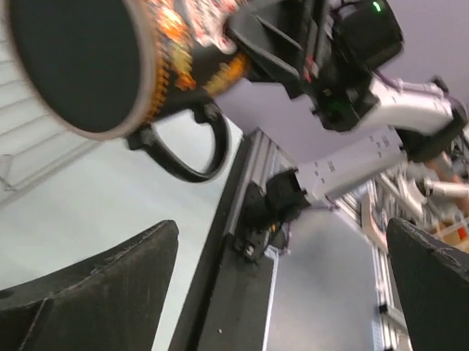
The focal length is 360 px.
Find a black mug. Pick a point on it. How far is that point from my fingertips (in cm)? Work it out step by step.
Where the fingertips would meet: pixel (279, 226), depth: about 14.9 cm
Black mug: pixel (121, 47), depth: about 19.6 cm
Ahead = object depth - fingertip depth = 19.6 - 14.9 = 4.7 cm
Right of the fingertips: about -8.7 cm
Down from the fingertips: about -9.1 cm
Distance = sqrt(ahead^2 + right^2 + down^2) = sqrt(4.7^2 + (-8.7)^2 + (-9.1)^2) = 13.4 cm
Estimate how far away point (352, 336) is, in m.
0.817
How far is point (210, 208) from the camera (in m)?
0.690
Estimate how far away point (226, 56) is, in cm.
24.9
